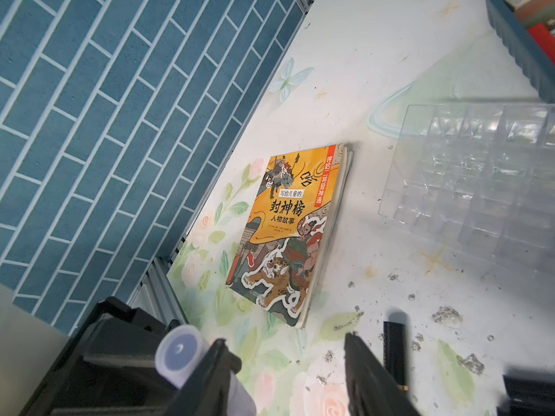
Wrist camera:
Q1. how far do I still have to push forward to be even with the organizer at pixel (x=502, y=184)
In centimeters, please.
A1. Approx. 15 centimeters.

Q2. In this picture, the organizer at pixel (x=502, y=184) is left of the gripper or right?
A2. Right.

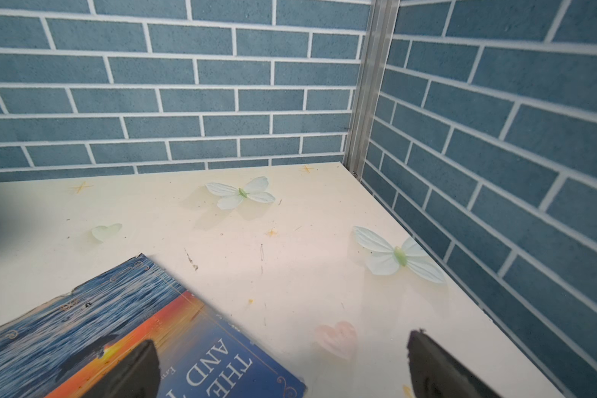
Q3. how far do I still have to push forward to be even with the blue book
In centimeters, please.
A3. Approx. 5 centimeters.

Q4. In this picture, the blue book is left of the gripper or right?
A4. Left.

